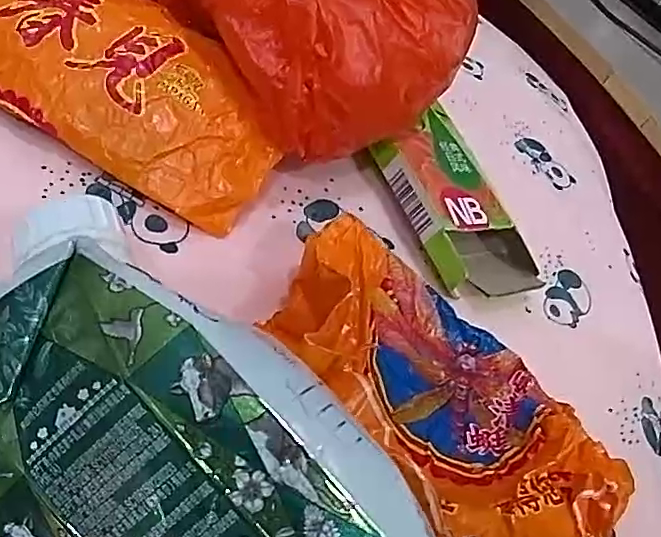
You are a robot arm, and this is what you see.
Prompt: How far into the scene is the orange wrapper near (x=455, y=418), counting from the camera?
Response: 6.1 inches from the camera.

Prompt: How far into the scene is the green NB box near (x=455, y=208), counting from the camera?
Response: 8.6 inches from the camera.

Prompt: How far into the scene is the red plastic bag near (x=325, y=18), counting from the camera?
Response: 6.9 inches from the camera.

Prompt: How far into the scene is the crumpled green milk carton near (x=175, y=498), counting from the camera?
Response: 3.6 inches from the camera.

Prompt: How far into the scene is the orange bag near (x=105, y=88), counting from the camera?
Response: 6.9 inches from the camera.

Prompt: How far into the scene is the spot at pixel (x=309, y=309), counting from the camera?
Response: 6.2 inches from the camera.

Prompt: What's the camera depth reading for the spot at pixel (x=315, y=332)?
Response: The depth is 5.9 inches.

Prompt: Compare the depth of the spot at pixel (x=279, y=104) and the spot at pixel (x=651, y=467); which is closer to the camera?
Response: The closer one is the spot at pixel (x=279, y=104).

